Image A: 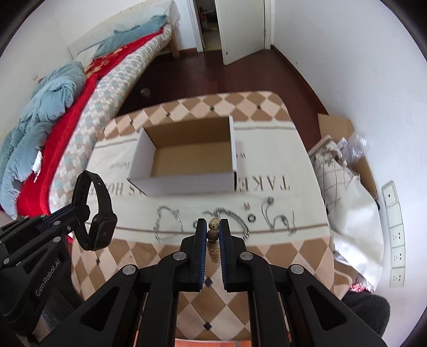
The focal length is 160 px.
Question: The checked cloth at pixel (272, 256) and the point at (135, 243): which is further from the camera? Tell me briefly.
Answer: The point at (135, 243), it's more distant.

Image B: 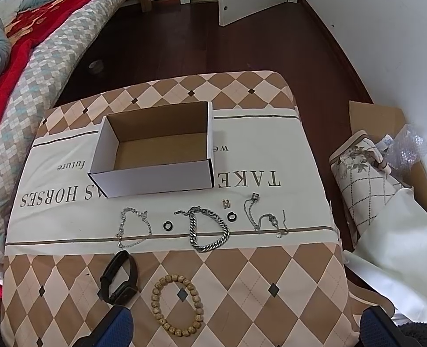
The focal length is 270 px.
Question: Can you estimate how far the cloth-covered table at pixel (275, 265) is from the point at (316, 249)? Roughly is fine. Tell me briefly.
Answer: ~64 millimetres

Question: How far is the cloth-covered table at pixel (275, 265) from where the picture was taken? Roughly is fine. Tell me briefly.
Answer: Somewhere near 340 millimetres.

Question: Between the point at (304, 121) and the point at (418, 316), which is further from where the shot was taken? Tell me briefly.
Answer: The point at (304, 121) is deeper.

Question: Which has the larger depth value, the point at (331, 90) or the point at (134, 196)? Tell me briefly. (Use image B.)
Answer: The point at (331, 90), it's more distant.

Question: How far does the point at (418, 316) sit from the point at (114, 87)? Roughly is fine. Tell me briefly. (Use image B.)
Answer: About 1564 millimetres.

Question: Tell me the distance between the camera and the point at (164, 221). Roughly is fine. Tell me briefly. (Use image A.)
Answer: It's about 284 millimetres away.

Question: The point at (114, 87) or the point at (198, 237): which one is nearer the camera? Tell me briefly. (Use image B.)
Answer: Looks like the point at (198, 237).

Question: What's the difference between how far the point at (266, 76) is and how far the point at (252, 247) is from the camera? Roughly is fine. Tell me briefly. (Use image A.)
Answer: It's 940 millimetres farther away.

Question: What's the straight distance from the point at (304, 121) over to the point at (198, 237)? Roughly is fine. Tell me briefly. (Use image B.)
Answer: I'd say 887 millimetres.

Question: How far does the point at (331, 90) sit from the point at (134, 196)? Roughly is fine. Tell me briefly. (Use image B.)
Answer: Roughly 1154 millimetres in a straight line.

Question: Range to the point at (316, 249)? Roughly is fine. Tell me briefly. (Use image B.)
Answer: The depth is 345 millimetres.

